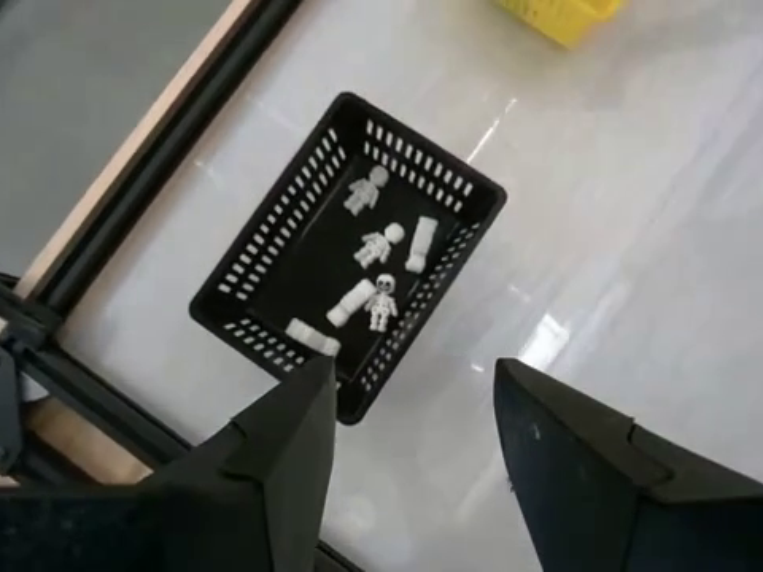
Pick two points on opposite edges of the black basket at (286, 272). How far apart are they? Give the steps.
Physical span ~ 15.5 cm
Opposite edges: (269, 372), (424, 139)
Span in pixels = sqrt((424 - 269)**2 + (372 - 139)**2) = 280 px
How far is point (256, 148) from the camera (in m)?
0.35
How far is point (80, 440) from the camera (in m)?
0.33
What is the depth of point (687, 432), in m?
0.32
